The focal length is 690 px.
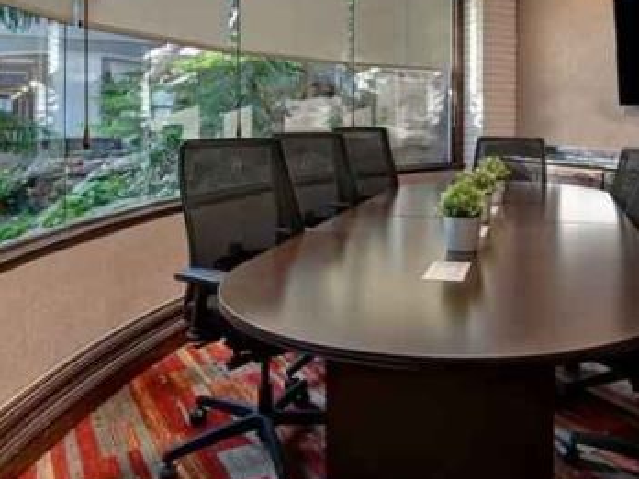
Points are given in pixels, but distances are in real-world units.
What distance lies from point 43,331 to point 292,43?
9.22 feet

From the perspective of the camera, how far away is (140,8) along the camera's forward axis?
3.42 m

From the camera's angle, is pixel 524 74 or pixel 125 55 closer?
pixel 125 55

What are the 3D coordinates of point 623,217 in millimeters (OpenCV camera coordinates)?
(1399, -102, 3041)

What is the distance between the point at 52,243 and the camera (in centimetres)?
288

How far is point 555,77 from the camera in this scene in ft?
18.8

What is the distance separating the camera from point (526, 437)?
5.95ft

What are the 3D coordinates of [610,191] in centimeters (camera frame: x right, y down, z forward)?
(208, -34, 470)

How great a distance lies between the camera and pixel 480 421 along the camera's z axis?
183 centimetres

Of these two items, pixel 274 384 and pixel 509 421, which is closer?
pixel 509 421

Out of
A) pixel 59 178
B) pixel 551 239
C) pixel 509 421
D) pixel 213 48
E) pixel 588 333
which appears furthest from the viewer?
pixel 213 48

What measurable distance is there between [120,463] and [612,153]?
4.34m

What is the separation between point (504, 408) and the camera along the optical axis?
5.95 ft

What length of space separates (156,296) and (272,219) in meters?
1.18

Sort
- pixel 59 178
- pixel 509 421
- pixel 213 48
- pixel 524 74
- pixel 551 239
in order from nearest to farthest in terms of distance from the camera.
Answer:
pixel 509 421, pixel 551 239, pixel 59 178, pixel 213 48, pixel 524 74

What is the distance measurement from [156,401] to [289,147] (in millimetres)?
1361

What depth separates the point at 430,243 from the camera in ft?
7.98

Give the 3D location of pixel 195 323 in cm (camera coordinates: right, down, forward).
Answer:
(-42, 28, 242)

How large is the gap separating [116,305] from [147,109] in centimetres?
108

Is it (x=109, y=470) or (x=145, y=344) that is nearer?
(x=109, y=470)

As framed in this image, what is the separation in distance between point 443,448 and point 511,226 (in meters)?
1.24

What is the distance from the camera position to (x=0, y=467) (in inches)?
96.3

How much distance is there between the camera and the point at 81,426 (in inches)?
116
